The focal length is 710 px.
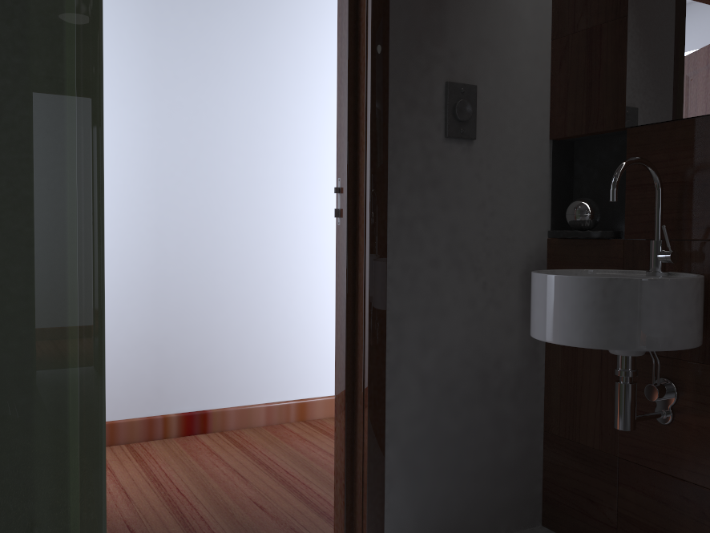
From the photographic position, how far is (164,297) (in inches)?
130

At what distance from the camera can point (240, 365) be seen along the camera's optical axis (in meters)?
3.49

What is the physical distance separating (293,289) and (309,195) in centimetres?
49

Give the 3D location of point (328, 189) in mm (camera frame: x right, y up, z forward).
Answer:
(-138, 397, 3673)

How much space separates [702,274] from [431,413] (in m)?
0.84

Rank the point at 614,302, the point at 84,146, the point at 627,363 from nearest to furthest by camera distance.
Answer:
the point at 84,146
the point at 614,302
the point at 627,363

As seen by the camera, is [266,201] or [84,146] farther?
[266,201]

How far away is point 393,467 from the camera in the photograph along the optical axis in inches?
81.1

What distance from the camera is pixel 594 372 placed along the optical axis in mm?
2129

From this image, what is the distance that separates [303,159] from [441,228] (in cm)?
164

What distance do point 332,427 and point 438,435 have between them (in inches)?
57.6

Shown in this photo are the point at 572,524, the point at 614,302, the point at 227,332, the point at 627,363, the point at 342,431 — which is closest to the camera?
the point at 614,302

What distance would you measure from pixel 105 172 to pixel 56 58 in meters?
2.37

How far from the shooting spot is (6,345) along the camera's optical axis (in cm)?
90

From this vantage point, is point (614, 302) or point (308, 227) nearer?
point (614, 302)

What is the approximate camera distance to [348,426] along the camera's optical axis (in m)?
2.07

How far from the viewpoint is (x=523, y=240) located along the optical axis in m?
2.25

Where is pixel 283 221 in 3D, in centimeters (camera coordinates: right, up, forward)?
(-36, 22, 357)

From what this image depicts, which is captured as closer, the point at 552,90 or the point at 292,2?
the point at 552,90

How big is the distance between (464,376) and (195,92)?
1958 millimetres

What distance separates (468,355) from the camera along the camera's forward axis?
2.17 m

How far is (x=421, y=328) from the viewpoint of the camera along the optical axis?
6.83ft

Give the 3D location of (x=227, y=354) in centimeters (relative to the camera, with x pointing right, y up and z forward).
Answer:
(-61, -43, 346)
